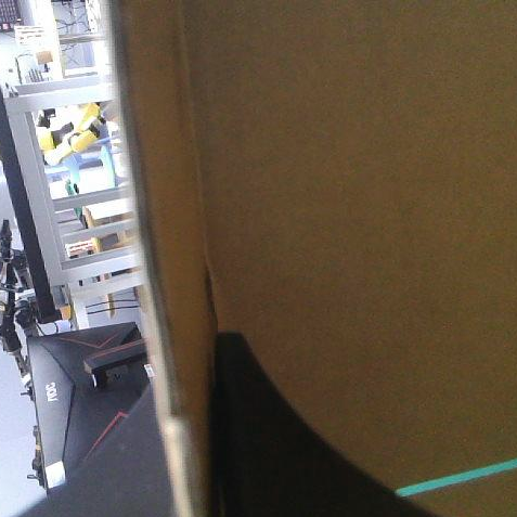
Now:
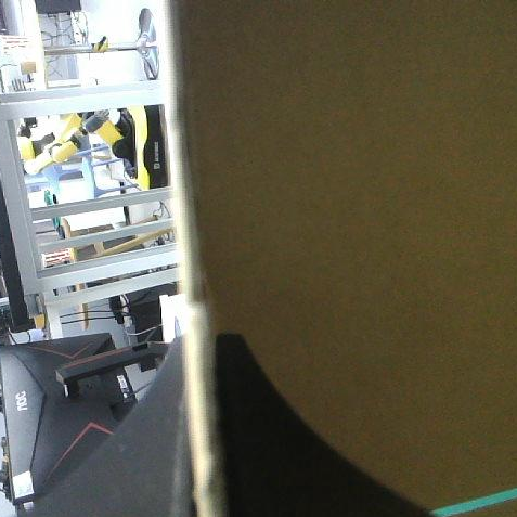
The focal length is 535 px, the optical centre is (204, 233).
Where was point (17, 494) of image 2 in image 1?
[50, 484]
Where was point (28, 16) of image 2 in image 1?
[42, 5]
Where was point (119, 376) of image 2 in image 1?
[146, 365]
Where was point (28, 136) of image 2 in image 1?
[47, 126]
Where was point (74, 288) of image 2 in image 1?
[99, 278]
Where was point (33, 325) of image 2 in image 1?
[59, 316]
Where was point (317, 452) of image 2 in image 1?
on the gripper
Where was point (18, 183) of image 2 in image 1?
[39, 174]
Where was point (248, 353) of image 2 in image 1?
on the gripper
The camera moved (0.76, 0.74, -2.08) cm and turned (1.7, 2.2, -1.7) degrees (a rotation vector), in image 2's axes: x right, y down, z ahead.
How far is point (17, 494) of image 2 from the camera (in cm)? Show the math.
In image 1: (50, 484)
Lens distortion: small
With the camera's turn undone = (50, 484) rotated by (-1.7, -2.2, 1.7) degrees = (17, 502)
Parallax in y = 502 − 494 = 8 px, too small to triangulate
Estimated depth ≈ 116.1 cm
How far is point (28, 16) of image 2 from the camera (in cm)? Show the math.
In image 1: (42, 5)
Lens distortion: small
With the camera's turn undone = (42, 5) rotated by (-1.7, -2.2, 1.7) degrees = (28, 16)
Parallax in x = 28 − 28 = 0 px, too small to triangulate
Estimated depth ≈ 300.6 cm
